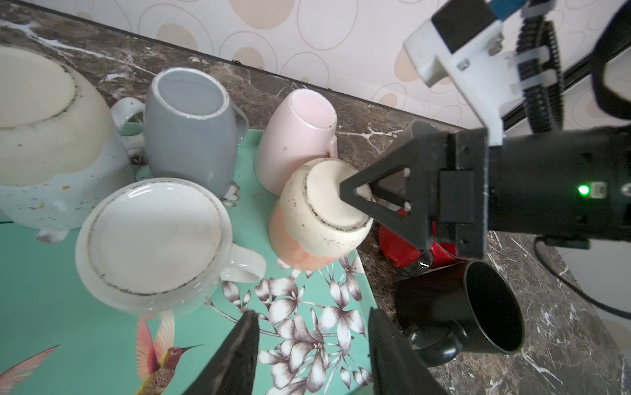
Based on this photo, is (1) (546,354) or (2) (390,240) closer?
(2) (390,240)

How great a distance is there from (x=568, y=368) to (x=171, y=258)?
60.4cm

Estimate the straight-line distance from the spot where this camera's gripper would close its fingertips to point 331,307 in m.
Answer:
0.164

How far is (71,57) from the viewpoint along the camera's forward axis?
25.7 centimetres

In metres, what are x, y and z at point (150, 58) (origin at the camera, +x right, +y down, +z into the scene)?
(-0.222, -0.178, 0.301)

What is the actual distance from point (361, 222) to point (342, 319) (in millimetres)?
120

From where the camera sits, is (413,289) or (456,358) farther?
(456,358)

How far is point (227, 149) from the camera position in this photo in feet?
0.651

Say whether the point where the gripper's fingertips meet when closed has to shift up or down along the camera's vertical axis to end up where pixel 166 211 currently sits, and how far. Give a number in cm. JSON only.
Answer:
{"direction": "up", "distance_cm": 4.2}

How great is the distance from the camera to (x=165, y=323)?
18.2 centimetres

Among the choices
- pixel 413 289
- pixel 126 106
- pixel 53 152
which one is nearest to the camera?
pixel 53 152

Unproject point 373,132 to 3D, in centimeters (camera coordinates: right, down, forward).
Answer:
(12.2, -12.3, 44.3)

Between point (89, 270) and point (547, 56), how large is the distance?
10.93 inches

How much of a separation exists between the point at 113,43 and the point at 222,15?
15.2 centimetres

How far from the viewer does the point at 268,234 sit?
9.85 inches

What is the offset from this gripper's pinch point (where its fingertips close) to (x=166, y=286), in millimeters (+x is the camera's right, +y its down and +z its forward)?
(-83, -4, 32)

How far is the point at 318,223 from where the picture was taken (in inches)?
6.98

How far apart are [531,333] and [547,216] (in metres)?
0.400

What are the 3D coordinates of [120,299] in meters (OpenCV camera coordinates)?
(-0.101, 0.050, 0.116)

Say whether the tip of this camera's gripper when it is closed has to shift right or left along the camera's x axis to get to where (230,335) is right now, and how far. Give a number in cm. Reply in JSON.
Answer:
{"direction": "left", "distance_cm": 2.8}

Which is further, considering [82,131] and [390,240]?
[390,240]

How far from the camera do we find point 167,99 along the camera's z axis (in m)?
0.159

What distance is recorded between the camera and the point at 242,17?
13.74 inches

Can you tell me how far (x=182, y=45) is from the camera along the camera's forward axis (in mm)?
359

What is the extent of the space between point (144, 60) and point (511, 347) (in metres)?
0.521

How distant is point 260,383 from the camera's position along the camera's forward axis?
190mm

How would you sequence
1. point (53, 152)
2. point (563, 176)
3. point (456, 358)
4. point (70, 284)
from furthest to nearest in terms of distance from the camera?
point (456, 358) > point (70, 284) > point (53, 152) > point (563, 176)
